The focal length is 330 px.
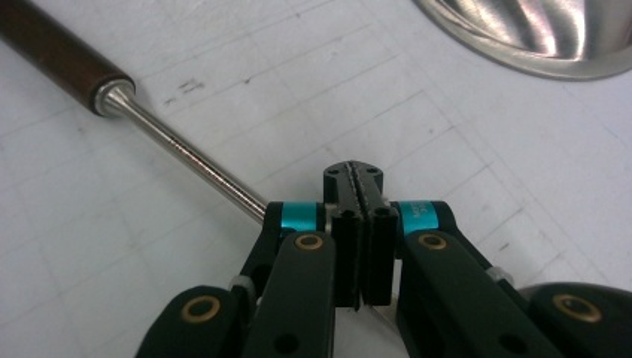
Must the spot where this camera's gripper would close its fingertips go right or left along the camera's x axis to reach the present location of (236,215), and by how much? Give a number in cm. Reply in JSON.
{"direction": "left", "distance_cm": 3.5}

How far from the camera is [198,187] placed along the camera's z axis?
0.353 ft

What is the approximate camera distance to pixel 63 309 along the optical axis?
91 millimetres

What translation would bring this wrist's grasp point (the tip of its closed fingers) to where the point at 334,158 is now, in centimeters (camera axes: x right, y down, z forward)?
(-0.2, -1.4, 0.4)

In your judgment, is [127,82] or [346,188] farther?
[127,82]

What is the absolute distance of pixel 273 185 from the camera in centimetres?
11.0

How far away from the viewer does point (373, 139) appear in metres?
0.12

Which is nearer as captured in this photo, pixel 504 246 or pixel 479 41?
pixel 504 246

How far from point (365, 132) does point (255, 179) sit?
0.04 m

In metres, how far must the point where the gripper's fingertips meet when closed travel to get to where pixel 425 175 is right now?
0.03

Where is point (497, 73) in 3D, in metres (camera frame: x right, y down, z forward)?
(0.077, -0.045, 0.137)

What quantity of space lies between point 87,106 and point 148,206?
41 mm

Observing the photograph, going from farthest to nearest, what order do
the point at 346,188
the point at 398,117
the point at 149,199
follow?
1. the point at 398,117
2. the point at 149,199
3. the point at 346,188

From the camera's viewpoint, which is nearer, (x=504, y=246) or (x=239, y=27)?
(x=504, y=246)

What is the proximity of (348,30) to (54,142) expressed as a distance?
0.387 ft

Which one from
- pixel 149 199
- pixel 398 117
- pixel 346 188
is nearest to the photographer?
pixel 346 188

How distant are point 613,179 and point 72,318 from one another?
0.19m

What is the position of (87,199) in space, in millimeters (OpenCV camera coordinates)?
(-73, 7, 103)

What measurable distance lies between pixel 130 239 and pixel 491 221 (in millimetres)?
120

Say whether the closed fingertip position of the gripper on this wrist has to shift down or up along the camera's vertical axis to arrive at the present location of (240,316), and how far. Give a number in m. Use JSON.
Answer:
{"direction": "down", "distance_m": 0.017}

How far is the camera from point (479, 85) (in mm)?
134

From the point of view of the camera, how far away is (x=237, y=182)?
10.9cm

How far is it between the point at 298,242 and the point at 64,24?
0.436 ft

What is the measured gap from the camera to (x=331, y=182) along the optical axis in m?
0.09

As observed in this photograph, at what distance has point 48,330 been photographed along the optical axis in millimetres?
89

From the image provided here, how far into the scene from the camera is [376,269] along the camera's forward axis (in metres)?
0.07

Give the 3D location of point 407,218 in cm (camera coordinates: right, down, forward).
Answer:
(2.1, 0.9, 7.6)
